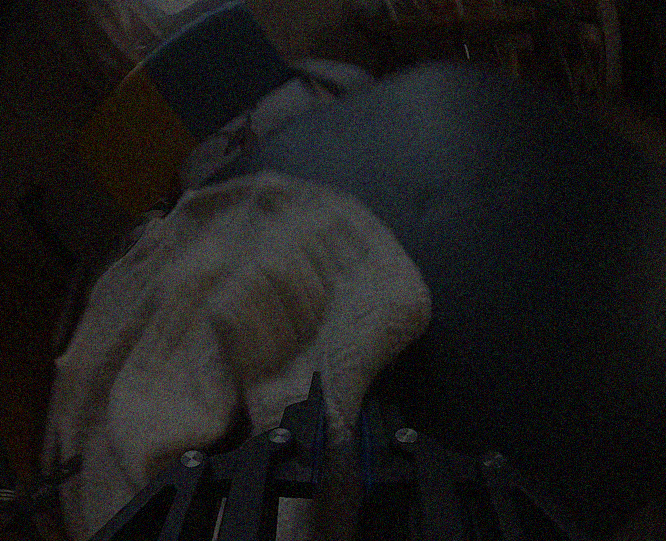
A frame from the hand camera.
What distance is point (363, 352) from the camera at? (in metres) 0.101 metres.
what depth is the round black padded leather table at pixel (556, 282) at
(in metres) 0.124 metres.
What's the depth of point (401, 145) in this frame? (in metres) 0.244 metres.
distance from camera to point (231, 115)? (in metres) 0.740 metres.
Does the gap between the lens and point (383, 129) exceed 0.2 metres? Yes.
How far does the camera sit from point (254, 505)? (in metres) 0.045 metres.
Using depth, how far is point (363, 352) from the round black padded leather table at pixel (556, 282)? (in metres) 0.118 metres.
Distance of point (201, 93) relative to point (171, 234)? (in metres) 0.647 metres.
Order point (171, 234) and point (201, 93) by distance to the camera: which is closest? Point (171, 234).
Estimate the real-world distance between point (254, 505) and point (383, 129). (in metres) 0.310 metres.
